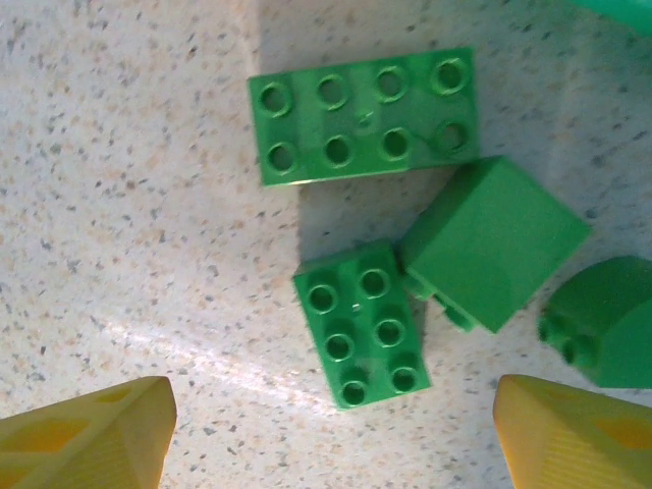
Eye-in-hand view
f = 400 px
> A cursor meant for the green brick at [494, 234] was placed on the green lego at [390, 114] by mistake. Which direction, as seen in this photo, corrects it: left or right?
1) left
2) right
2
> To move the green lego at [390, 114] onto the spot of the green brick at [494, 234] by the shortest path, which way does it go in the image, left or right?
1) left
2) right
2
